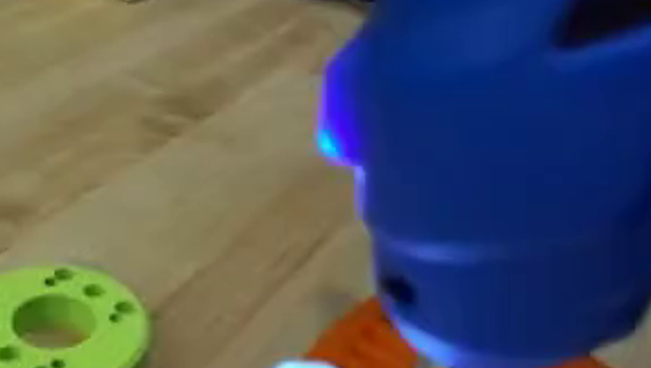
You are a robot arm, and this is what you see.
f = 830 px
Query: how far is point column 559, row 276 from point column 75, row 46 in real life
Measure in cm.
Result: 60.7 centimetres
Query: Depth estimate for point column 75, row 46, please. Measure in cm.
Result: 66.7 centimetres
Query: distance camera point column 252, row 266
Measure in cm.
Result: 46.3 centimetres
Query: What's nearer the camera in this picture, point column 559, row 276 or point column 302, row 216?
Result: point column 559, row 276
Query: Which one is less deep in the scene, point column 289, row 319 or point column 237, row 53?
Result: point column 289, row 319
Query: please estimate depth for point column 511, row 185
Measure in cm.
Result: 11.6 centimetres
Query: What distance is there between point column 511, row 185 and point column 302, row 216, in cm?
Result: 40.5 centimetres
